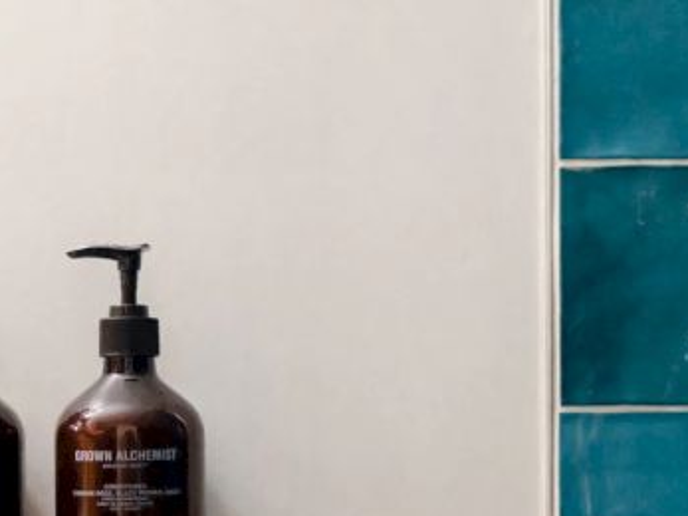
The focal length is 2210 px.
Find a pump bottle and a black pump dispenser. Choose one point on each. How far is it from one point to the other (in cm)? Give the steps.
Pump bottle: pixel (127, 497), depth ~ 112.2 cm
Black pump dispenser: pixel (127, 310), depth ~ 114.3 cm
Difference in the image plane ~ 9.5 cm
Depth difference = 114.3 - 112.2 = 2.1 cm
Distance = sqrt(difference in the image plane**2 + depth difference**2) = sqrt(9.5**2 + 2.1**2) = 9.7 cm
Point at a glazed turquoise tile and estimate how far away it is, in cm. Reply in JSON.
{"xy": [681, 286], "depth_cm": 121.7}
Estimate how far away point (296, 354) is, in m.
1.215
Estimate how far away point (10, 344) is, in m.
1.203
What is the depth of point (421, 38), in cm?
121.4
